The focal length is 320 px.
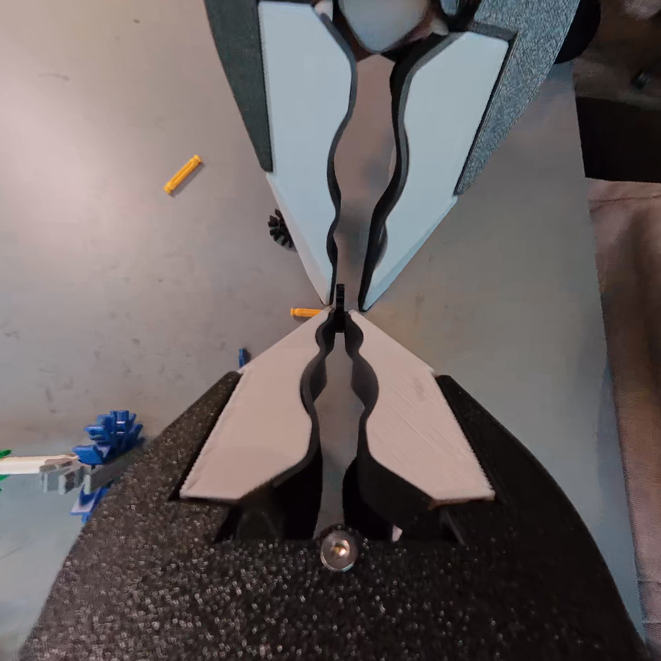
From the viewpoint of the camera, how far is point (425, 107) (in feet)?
0.32

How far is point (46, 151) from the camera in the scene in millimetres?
170

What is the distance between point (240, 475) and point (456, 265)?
0.16 meters

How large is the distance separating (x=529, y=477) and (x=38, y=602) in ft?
0.58

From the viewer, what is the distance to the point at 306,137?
10.5cm

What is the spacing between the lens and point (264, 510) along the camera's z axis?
63 mm

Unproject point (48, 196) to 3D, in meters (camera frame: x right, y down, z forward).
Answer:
(-0.135, -0.064, 0.164)

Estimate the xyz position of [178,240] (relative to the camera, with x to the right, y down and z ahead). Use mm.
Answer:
(-75, -44, 167)

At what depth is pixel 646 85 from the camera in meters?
1.31

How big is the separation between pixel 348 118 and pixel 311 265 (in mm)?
55

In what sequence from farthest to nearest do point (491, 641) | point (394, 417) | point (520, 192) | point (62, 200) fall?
point (520, 192) > point (62, 200) > point (394, 417) > point (491, 641)

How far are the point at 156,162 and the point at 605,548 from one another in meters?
0.30

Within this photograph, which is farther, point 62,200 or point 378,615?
point 62,200

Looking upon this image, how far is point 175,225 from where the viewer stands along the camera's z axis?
16.9 cm

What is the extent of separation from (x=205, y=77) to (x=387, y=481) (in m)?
0.23

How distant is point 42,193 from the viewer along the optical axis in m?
0.16

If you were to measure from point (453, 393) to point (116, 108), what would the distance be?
22.0 centimetres

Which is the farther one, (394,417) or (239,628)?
(394,417)

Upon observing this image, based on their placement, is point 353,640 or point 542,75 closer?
point 353,640

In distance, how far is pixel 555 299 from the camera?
185mm

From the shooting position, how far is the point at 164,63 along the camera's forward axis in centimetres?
19.2

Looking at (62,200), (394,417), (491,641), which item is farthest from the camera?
(62,200)

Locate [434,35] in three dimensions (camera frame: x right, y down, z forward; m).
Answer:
(0.030, -0.084, 0.096)
